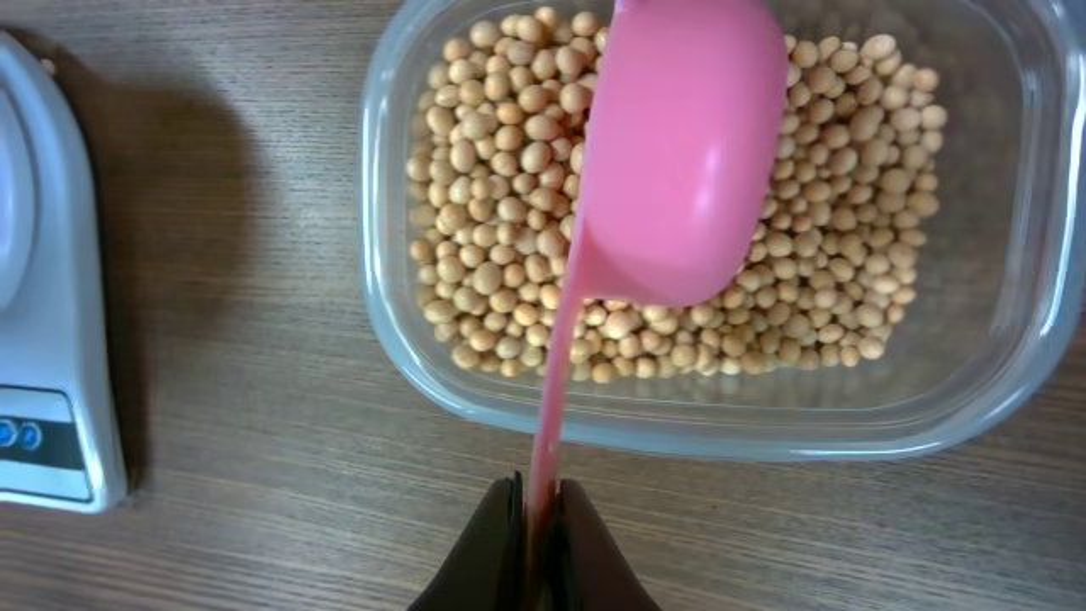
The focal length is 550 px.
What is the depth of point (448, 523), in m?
0.23
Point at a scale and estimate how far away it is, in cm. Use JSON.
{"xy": [61, 464], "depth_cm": 24.4}
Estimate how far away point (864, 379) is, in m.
0.14
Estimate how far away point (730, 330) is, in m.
0.16
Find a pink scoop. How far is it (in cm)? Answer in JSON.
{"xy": [691, 90], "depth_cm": 10.2}
